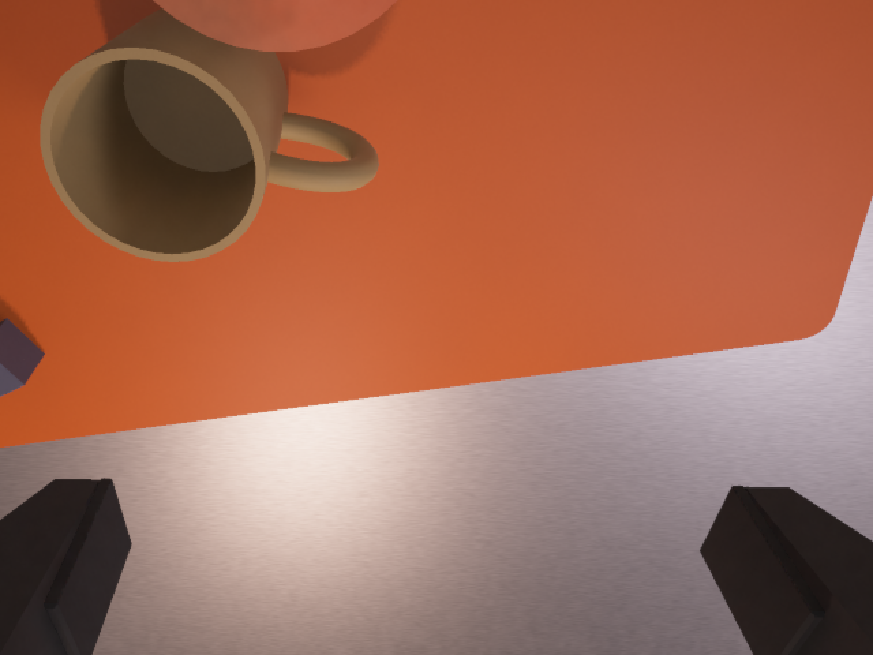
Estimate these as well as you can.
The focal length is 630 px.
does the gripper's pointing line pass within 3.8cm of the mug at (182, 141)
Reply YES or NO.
NO

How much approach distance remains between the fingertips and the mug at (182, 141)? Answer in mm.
roughly 190mm

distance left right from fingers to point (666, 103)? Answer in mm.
113mm to the right

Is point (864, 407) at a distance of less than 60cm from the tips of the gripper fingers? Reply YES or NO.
YES

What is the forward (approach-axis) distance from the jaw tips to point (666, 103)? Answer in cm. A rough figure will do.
roughly 19cm

